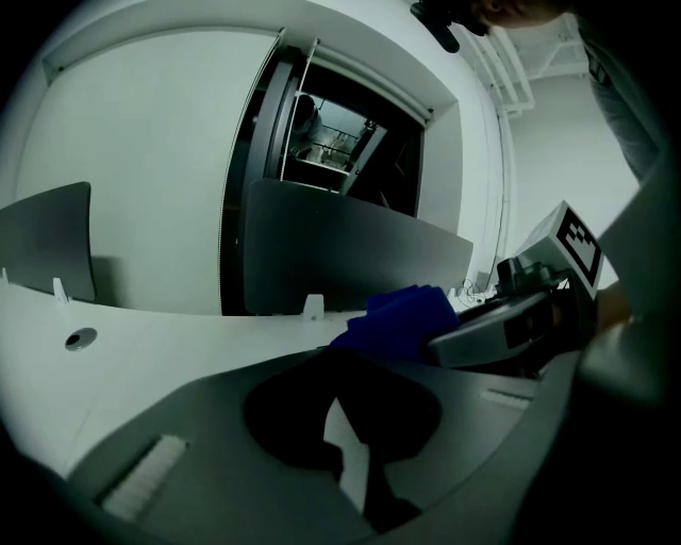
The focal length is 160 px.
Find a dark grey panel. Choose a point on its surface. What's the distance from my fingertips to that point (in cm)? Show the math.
Where the fingertips would meet: pixel (348, 343), depth ≈ 11.0 cm
Dark grey panel: pixel (350, 256), depth ≈ 32.2 cm
Forward = object depth - fingertip depth = 32.2 - 11.0 = 21.2 cm
Right of the fingertips ≈ 1.9 cm
Down from the fingertips ≈ -8.1 cm
Total distance = sqrt(forward^2 + right^2 + down^2) = sqrt(21.2^2 + 1.9^2 + (-8.1)^2) = 22.8 cm
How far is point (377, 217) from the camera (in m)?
0.326
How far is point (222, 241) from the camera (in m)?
0.428
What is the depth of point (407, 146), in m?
0.763
